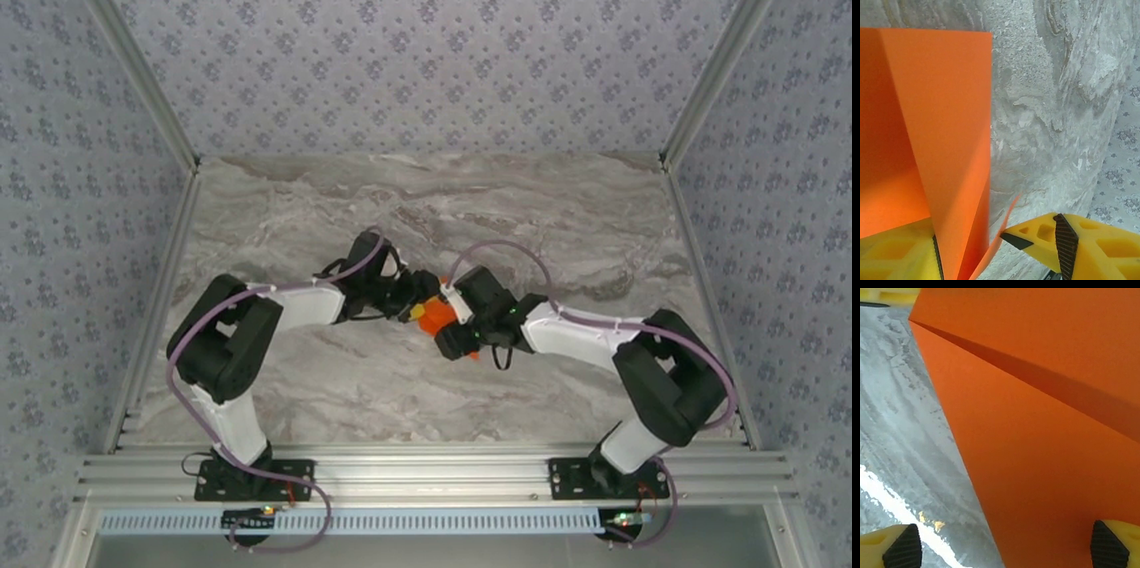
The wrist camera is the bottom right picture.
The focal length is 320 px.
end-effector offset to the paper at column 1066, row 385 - right 2.2 centimeters, up 3.4 centimeters and forward 3.8 centimeters
